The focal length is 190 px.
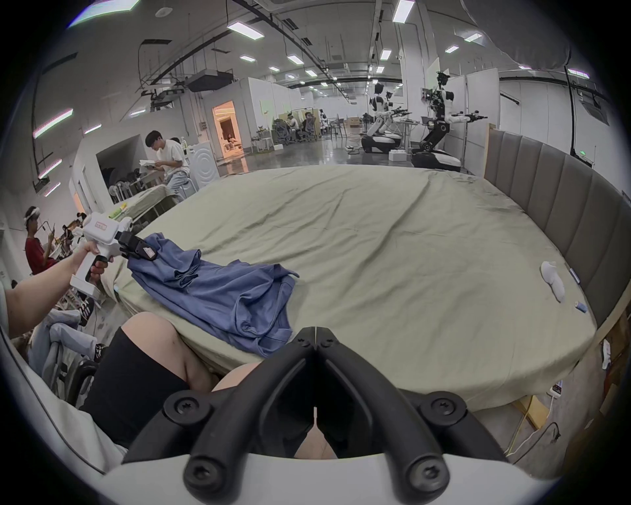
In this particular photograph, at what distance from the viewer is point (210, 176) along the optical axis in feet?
8.59

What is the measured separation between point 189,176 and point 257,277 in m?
2.78

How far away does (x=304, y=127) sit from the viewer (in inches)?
236.84

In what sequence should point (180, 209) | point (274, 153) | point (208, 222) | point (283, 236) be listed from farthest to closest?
1. point (274, 153)
2. point (180, 209)
3. point (208, 222)
4. point (283, 236)

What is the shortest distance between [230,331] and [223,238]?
348 mm

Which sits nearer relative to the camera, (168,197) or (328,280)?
(328,280)

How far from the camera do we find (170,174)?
168.4 cm

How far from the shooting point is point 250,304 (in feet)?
0.98

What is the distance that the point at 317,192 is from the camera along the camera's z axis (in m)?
0.72

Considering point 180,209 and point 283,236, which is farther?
point 180,209

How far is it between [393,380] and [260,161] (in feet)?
16.90

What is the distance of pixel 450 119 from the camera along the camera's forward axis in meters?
1.49

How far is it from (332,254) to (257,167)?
14.029 feet

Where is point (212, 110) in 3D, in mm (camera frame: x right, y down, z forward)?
(-4229, -5848, 5479)

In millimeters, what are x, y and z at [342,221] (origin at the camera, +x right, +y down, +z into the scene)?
(78, -90, 522)

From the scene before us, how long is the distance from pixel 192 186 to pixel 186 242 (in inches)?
87.70

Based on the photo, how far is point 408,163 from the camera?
2765mm

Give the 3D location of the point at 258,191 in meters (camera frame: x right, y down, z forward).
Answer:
(-0.272, -0.295, 0.843)

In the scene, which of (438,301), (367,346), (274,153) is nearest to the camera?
(367,346)

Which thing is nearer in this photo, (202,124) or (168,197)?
(168,197)

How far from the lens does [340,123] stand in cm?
608.8

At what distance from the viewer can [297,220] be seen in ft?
1.81

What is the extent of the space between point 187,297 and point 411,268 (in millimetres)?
461
